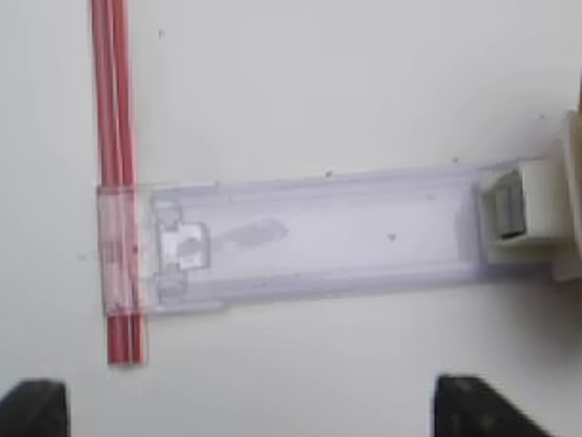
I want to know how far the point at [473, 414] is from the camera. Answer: 10.4 centimeters
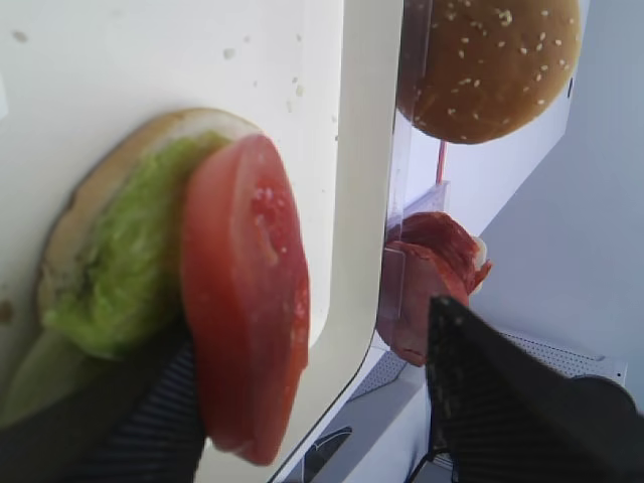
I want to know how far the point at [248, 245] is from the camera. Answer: 10.5 centimeters
